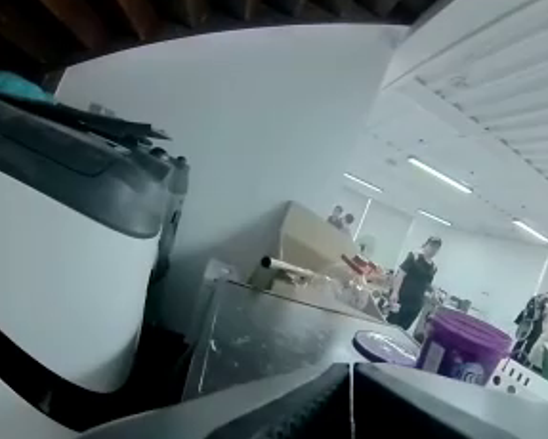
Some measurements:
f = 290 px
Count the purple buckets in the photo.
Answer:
There is one purple bucket.
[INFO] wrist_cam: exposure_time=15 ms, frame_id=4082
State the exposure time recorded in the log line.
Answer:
The exposure time recorded is 15 ms.
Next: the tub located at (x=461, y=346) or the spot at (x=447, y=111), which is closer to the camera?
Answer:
The tub located at (x=461, y=346).
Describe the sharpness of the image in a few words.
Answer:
Soft, grainy and somewhat blurry.
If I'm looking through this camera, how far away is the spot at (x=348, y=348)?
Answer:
0.59 m.
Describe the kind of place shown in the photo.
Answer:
It is a cluttered indoor room with white walls and strip lights on the ceiling.
